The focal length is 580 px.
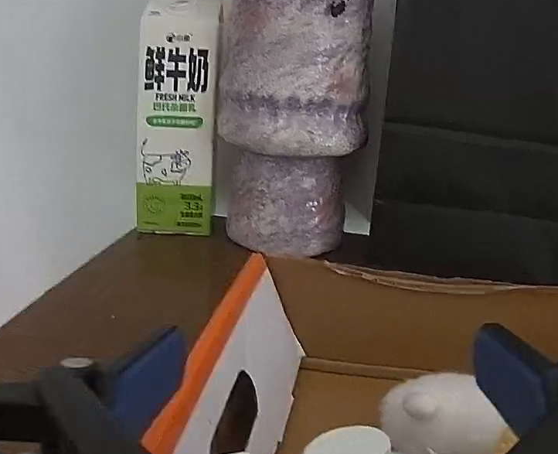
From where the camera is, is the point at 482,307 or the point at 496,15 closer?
the point at 482,307

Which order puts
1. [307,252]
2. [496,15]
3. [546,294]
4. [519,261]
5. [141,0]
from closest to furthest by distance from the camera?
1. [546,294]
2. [496,15]
3. [519,261]
4. [307,252]
5. [141,0]

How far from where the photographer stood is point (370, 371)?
0.336 metres

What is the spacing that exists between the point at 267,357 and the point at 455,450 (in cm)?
10.7

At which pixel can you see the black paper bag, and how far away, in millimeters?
[536, 90], 425 millimeters

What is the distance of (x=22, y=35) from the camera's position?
0.640 m

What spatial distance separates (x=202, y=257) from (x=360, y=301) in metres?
0.218

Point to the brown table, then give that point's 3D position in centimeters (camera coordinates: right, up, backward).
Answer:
[120,292], at (-12.2, -5.1, -43.2)

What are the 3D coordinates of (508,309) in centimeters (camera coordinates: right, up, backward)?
(13.0, -4.9, -31.0)

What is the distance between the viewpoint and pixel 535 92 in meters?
0.426

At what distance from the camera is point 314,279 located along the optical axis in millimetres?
328

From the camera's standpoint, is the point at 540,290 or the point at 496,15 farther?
the point at 496,15

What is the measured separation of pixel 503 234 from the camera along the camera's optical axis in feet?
1.511

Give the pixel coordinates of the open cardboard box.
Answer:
(491, 313)

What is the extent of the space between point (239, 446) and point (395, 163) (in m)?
0.299

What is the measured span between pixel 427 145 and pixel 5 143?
1.760ft

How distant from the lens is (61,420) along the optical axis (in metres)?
0.081

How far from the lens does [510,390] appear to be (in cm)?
11.9

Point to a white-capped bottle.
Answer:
(349,450)

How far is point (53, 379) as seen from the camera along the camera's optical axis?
3.72 inches

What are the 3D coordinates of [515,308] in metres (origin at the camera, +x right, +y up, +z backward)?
(0.135, -0.048, -0.309)
